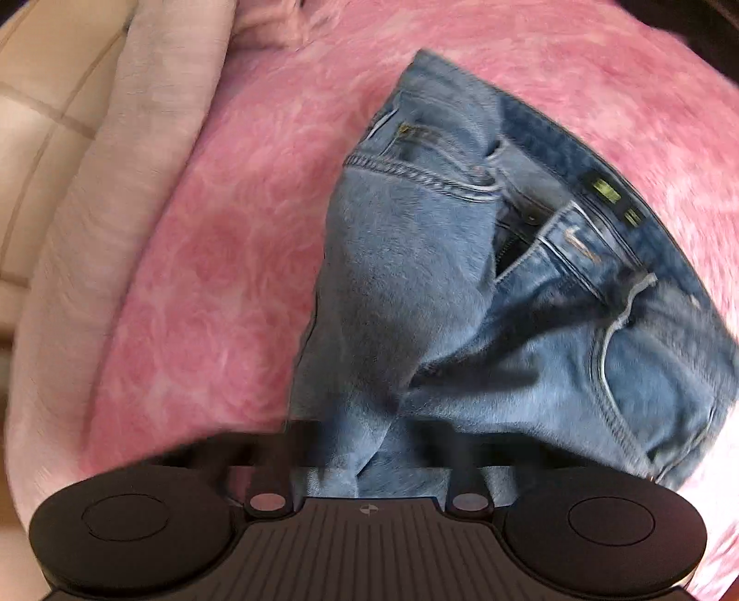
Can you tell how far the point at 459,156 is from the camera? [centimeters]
18.2 cm
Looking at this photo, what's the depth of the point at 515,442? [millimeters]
82 mm
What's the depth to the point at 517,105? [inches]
7.7 in
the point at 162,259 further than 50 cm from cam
no
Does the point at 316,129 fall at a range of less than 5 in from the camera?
no
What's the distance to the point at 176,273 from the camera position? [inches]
14.1 in
